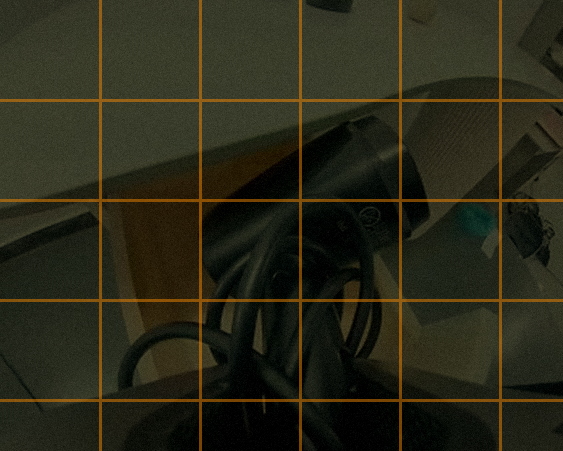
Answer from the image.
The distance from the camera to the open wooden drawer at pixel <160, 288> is 24.3 centimetres.
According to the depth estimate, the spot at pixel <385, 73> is 13.7 centimetres from the camera.
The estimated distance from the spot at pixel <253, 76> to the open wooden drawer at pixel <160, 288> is 22.0 centimetres.
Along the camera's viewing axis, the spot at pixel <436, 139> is 57.5 centimetres out.
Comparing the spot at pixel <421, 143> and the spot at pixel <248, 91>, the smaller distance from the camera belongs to the spot at pixel <248, 91>.
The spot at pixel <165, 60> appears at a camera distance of 12.5 centimetres.
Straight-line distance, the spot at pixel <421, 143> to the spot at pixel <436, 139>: 4.1 centimetres.
